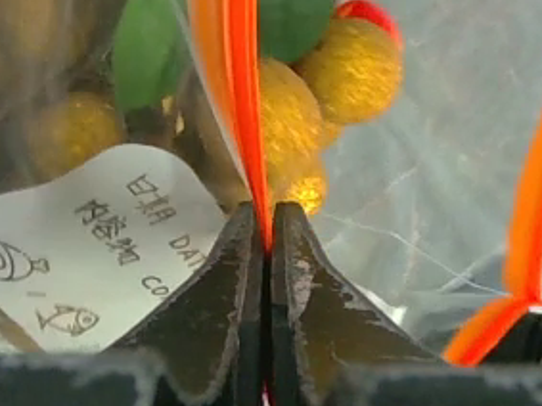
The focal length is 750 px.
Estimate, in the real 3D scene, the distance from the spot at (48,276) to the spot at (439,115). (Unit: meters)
0.415
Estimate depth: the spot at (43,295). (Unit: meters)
0.156
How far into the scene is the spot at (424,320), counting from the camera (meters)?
0.513
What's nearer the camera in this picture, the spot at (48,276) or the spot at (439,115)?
spot at (48,276)
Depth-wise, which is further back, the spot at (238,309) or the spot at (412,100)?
spot at (412,100)
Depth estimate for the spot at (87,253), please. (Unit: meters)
0.153
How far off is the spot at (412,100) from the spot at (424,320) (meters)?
0.149
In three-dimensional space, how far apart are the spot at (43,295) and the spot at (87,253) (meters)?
0.013
